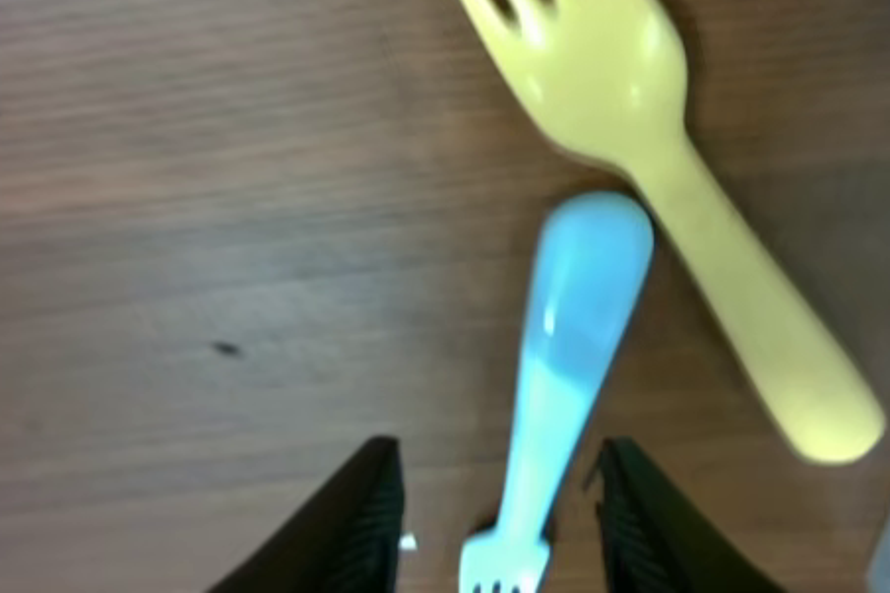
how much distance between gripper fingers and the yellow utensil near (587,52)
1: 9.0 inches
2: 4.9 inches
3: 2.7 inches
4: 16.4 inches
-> 3: 2.7 inches
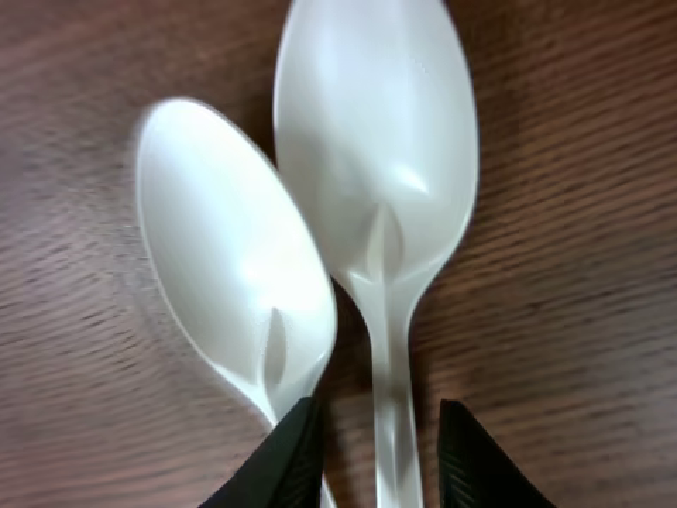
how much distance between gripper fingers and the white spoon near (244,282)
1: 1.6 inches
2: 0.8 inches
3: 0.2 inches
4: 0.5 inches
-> 1: 1.6 inches
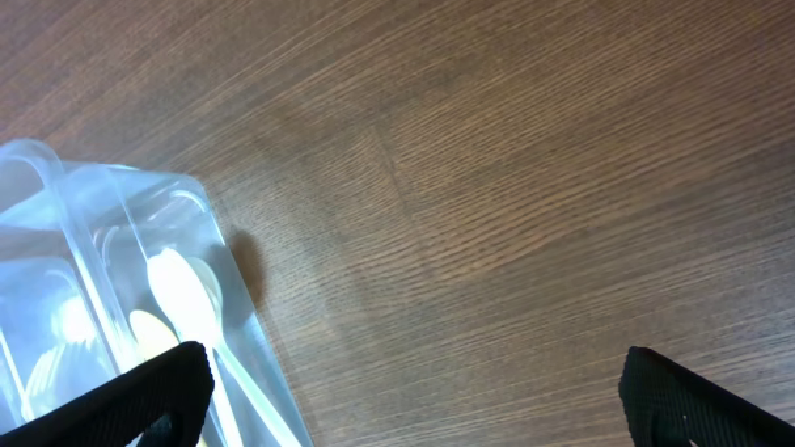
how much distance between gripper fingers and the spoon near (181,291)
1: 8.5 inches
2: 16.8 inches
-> 1: 8.5 inches
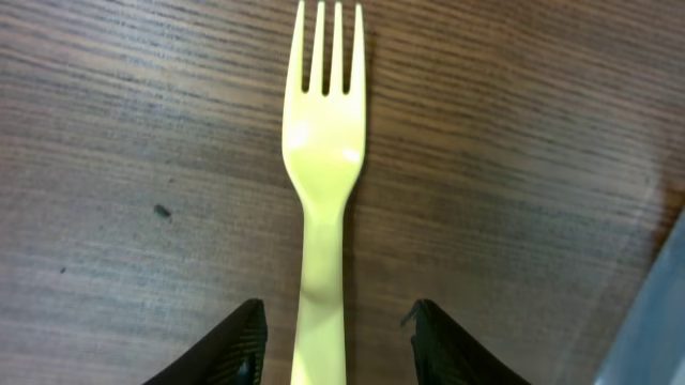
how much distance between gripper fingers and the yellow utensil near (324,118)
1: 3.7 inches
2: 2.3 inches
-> 2: 2.3 inches
